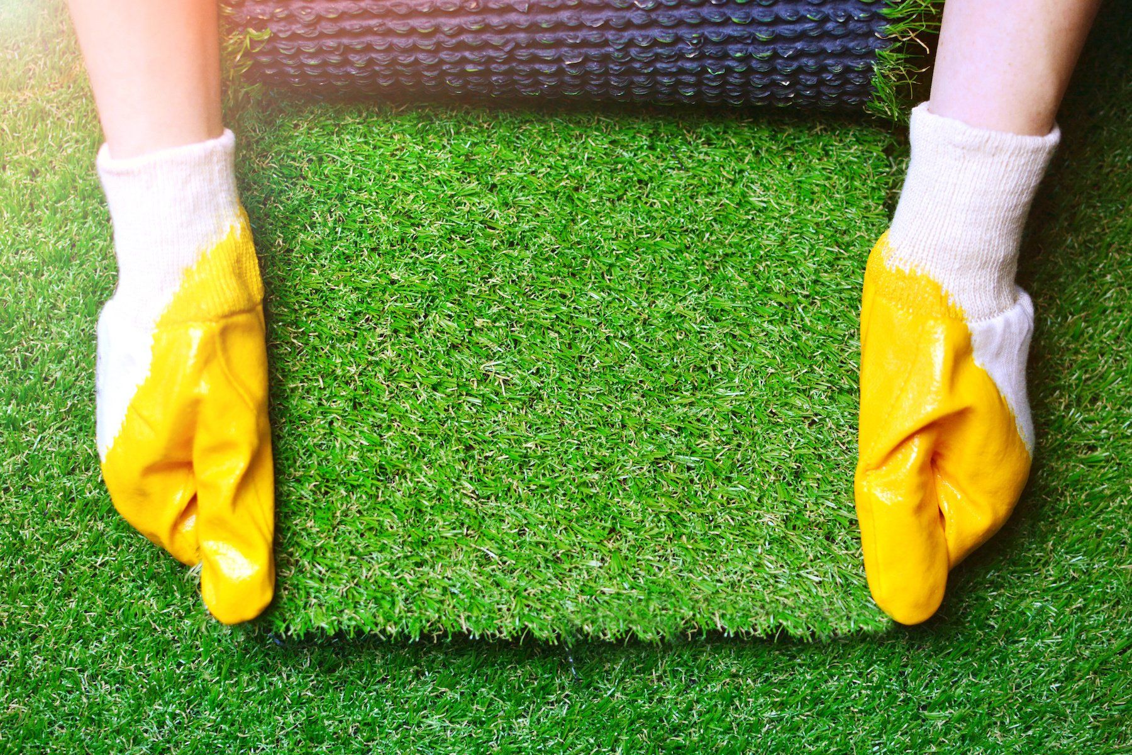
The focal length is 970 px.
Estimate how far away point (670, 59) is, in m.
0.479
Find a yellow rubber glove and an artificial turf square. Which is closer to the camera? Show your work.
Yellow rubber glove: at (189, 377), depth ≈ 44.7 cm
Artificial turf square: at (566, 366), depth ≈ 50.3 cm
Comparison: 44.7 < 50.3
Closer to the camera: yellow rubber glove
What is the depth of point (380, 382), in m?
0.502
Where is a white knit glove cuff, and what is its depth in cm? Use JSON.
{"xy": [968, 207], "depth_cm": 44.3}
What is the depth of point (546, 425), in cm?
49.9
